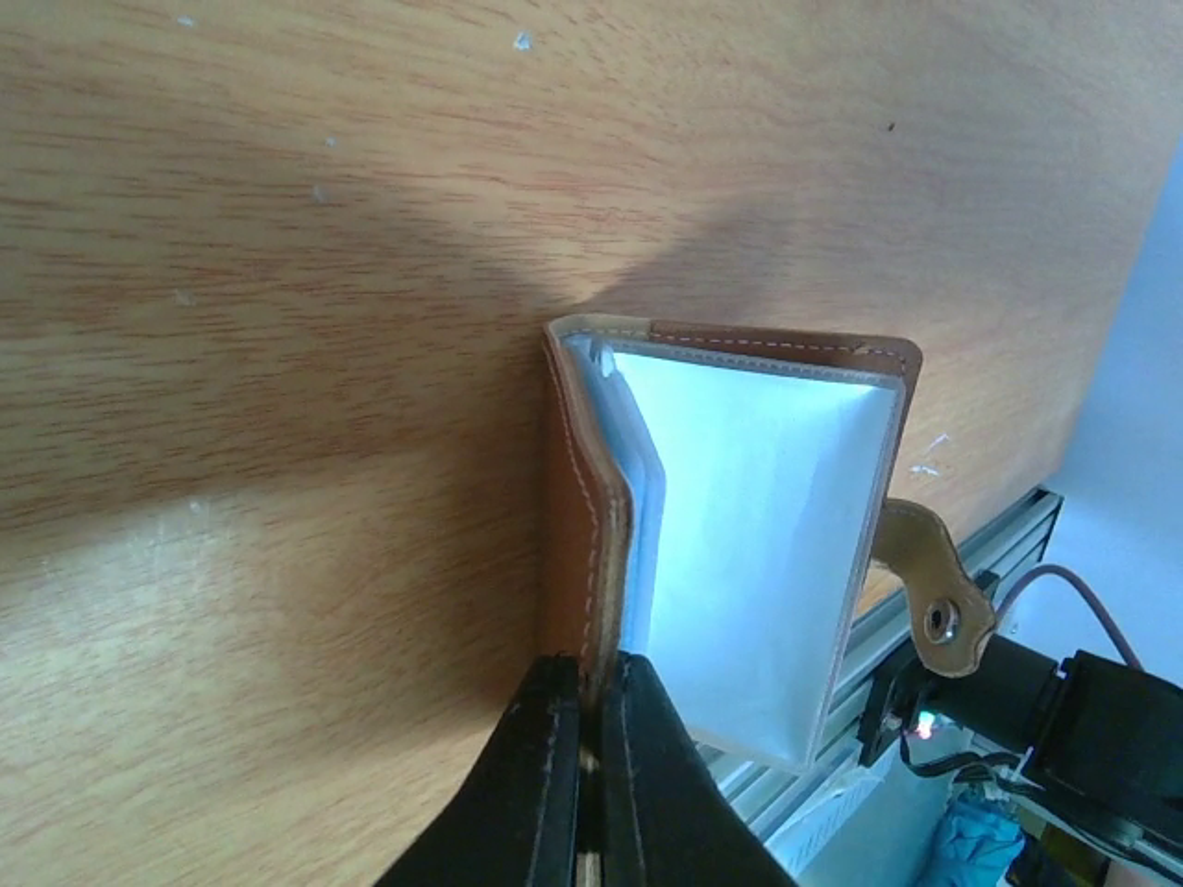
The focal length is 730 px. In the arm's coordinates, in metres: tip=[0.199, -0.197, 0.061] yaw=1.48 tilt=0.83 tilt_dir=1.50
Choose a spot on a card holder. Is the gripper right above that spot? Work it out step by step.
Card holder: at (721, 457)
Spot straight below the gripper: (370, 539)
Error right in the image ≈ 0.059 m
Error up in the image ≈ 0.007 m
Image right, in the arm's axes = (cos(yaw), sin(yaw)) = (cos(1.48), sin(1.48)) = (0.091, 0.996)
Image up, in the arm's axes = (-sin(yaw), cos(yaw)) = (-0.996, 0.091)
Move = error right · image right + error up · image up = 0.059 · (0.091, 0.996) + 0.007 · (-0.996, 0.091) = (-0.002, 0.059) m
Goal = tip + move = (0.199, -0.197) + (-0.002, 0.059) = (0.197, -0.138) m
Length of the move = √((-0.002)² + 0.059²) = 0.059 m
Lined up (within 0.02 m)? 0.059 ≥ 0.02, so no
